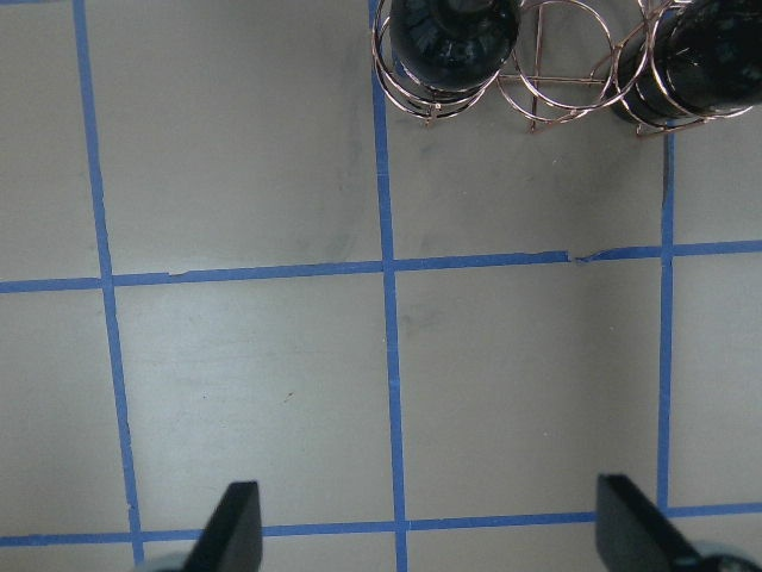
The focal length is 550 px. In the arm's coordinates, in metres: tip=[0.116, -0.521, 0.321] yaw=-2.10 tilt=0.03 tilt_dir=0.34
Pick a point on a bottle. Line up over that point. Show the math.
Bottle: pixel (450, 44)
Spot straight below the gripper: (407, 325)
Gap right in the picture ≈ 0.022 m
Gap up in the picture ≈ 0.174 m
Picture right, in the arm's axes = (cos(yaw), sin(yaw)) = (cos(-2.10), sin(-2.10)) = (-0.505, -0.863)
Picture up, in the arm's axes = (-sin(yaw), cos(yaw)) = (0.863, -0.505)
Move = gap right × picture right + gap up × picture up = 0.022 × (-0.505, -0.863) + 0.174 × (0.863, -0.505) = (0.139, -0.107) m
Goal = tip + move = (0.116, -0.521) + (0.139, -0.107) = (0.255, -0.628) m
Distance to move = √(0.139² + (-0.107)²) = 0.175 m
Lined up already (within 0.02 m)? 0.175 ≥ 0.02, so no
